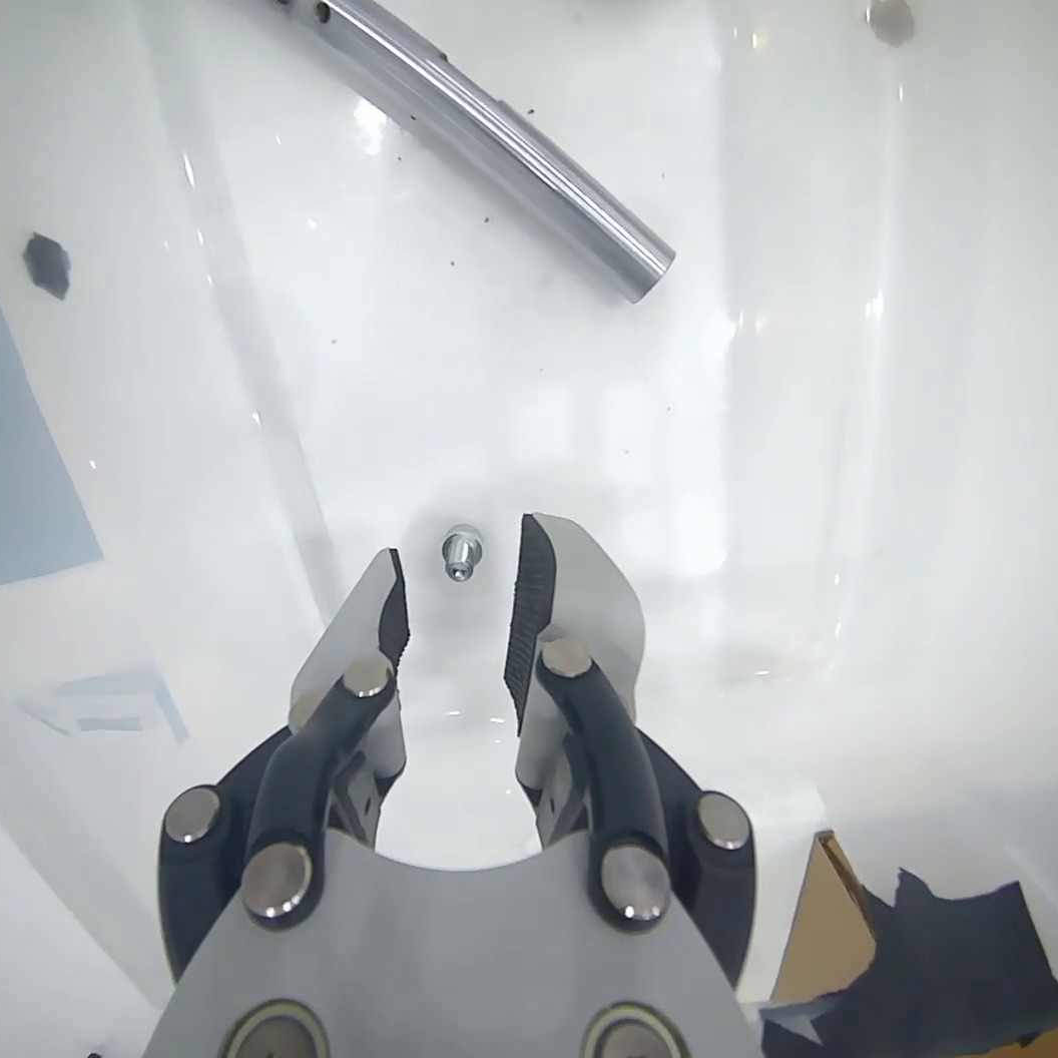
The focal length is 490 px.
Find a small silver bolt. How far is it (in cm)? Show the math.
Pixel: (461, 549)
Endpoints: (449, 576), (473, 527)
Size in the image = √((473 - 449)² + (576 - 527)²) = 55 px
Physical size ≈ 1.7 cm
Depth = focal length × physical size / size in the image = 490 × 1.7 / 55 = 15.1 cm
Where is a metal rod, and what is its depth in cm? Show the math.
Pixel: (478, 126)
Endpoints: (459, 154), (502, 102)
Size in the image = √((502 - 459)² + (154 - 102)²) = 67 px
Physical size ≈ 1.4 cm
Depth = focal length × physical size / size in the image = 490 × 1.4 / 67 = 10.2 cm
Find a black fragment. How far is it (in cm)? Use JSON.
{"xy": [46, 258], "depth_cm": 12.2}
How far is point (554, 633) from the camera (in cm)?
9.4
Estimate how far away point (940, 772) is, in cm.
18.4
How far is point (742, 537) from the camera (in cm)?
15.0
